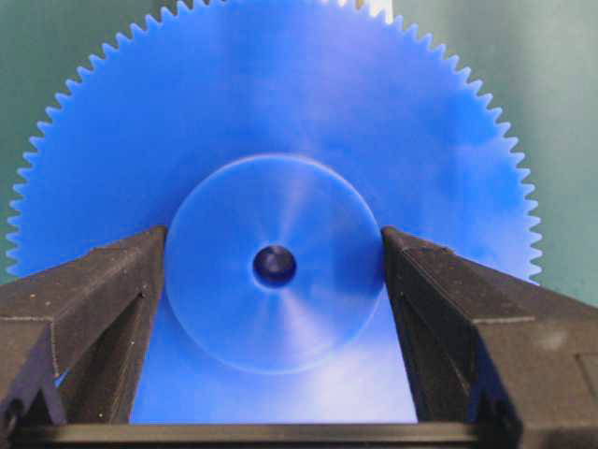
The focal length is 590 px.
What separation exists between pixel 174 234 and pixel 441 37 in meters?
0.13

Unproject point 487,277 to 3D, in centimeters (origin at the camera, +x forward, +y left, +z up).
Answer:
(11.5, -3.9, -1.1)

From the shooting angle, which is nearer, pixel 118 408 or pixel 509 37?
pixel 118 408

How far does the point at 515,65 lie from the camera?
0.23m

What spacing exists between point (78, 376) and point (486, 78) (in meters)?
0.18

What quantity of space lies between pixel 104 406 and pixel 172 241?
0.173 feet

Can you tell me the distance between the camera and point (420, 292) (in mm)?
125

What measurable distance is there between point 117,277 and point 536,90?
0.581ft

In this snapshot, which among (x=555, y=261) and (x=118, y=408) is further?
(x=555, y=261)

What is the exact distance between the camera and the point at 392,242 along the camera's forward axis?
5.76 inches

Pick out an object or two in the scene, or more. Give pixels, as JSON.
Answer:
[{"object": "large gear", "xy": [271, 267]}]

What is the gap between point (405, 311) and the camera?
0.14 metres

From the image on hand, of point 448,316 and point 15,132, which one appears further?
point 15,132

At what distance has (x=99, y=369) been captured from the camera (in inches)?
5.18

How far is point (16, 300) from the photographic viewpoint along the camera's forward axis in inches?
4.18

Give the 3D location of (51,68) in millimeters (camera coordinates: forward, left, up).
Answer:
(240, 96, 61)

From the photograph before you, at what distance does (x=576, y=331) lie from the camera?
0.297ft

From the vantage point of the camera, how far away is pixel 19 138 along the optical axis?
23.9cm
